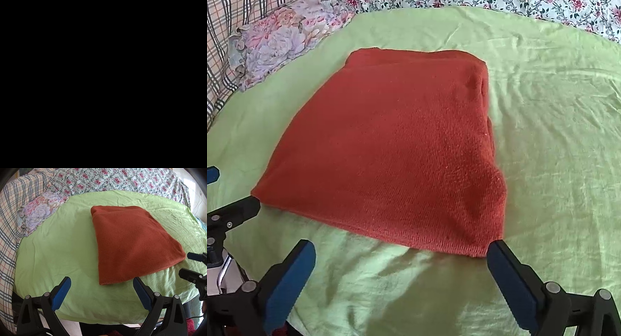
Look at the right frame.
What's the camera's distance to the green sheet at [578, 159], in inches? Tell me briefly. Around 6.7 inches.
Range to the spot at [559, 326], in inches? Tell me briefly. Looks like 1.7 inches.
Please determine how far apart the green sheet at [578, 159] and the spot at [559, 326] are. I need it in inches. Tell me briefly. Approximately 7.2 inches.
